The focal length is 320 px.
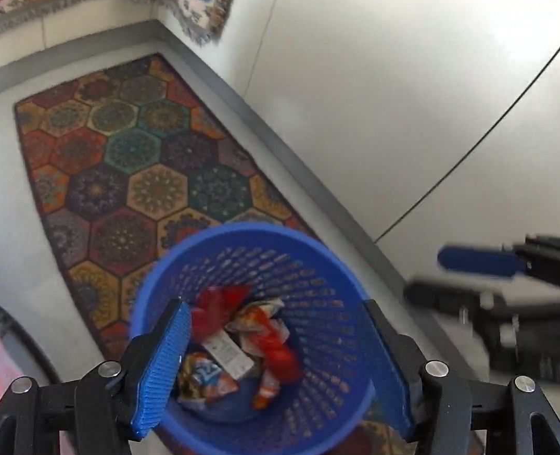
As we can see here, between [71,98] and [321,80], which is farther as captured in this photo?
[71,98]

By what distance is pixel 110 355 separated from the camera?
438 mm

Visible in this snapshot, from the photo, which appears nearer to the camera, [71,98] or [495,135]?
[495,135]

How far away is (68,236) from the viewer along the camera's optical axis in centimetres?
50.7

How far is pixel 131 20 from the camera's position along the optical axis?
0.668 meters

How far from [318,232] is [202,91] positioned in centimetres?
48.8

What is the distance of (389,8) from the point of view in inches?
13.28

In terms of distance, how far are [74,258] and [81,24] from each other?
0.586m

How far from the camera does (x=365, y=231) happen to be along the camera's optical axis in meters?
0.602

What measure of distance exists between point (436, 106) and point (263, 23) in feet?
1.132

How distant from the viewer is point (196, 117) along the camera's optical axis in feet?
2.439

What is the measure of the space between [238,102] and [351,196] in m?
0.368

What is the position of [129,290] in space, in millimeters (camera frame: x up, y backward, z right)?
(-111, -505, -260)

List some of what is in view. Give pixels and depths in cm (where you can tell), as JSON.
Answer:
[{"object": "blue perforated waste basket", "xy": [316, 404]}, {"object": "white wall", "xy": [430, 35], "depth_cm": 32.1}, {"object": "hexagon-patterned rug", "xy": [149, 160], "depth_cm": 64.2}]

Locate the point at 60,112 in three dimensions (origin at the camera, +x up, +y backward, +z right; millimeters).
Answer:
(289, -628, -550)

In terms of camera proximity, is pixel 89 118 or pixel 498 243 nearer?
pixel 498 243

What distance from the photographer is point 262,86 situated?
0.595 meters

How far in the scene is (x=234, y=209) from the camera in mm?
645
